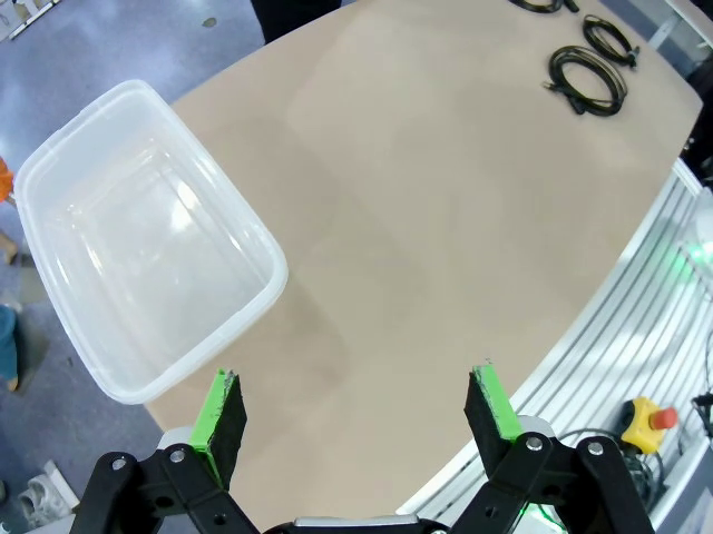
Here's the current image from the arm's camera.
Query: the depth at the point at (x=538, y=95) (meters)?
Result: 0.563 m.
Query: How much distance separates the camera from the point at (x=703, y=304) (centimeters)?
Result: 64.4 cm.
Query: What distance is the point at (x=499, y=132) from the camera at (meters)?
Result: 0.532 m.
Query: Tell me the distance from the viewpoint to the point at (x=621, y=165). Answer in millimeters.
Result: 540 mm.
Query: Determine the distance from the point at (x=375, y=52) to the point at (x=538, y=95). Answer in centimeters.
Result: 27.0 cm.
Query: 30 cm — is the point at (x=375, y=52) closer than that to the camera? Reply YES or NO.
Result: NO.
